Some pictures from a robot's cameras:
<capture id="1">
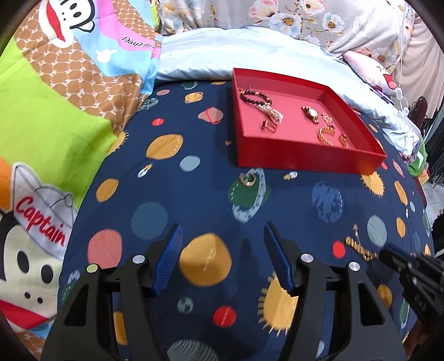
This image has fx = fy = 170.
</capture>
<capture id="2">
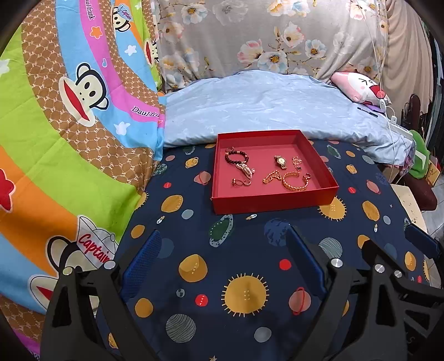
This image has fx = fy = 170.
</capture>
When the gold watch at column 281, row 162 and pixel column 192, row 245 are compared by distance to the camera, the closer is pixel column 192, row 245.
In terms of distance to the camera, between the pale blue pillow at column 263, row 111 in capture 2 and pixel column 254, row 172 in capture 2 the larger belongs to the pale blue pillow at column 263, row 111 in capture 2.
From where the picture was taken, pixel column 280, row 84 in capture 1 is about thirteen inches away.
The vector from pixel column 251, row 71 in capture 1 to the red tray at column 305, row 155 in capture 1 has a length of ten inches.
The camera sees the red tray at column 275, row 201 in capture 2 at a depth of twelve inches.
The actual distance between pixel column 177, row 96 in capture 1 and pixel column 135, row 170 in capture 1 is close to eight inches.
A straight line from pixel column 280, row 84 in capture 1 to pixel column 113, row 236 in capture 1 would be sixteen inches long.
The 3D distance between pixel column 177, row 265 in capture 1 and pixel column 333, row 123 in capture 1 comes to fifteen inches.
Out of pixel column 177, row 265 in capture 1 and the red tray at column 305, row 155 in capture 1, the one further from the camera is the red tray at column 305, row 155 in capture 1.
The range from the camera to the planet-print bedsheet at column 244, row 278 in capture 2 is nine inches.
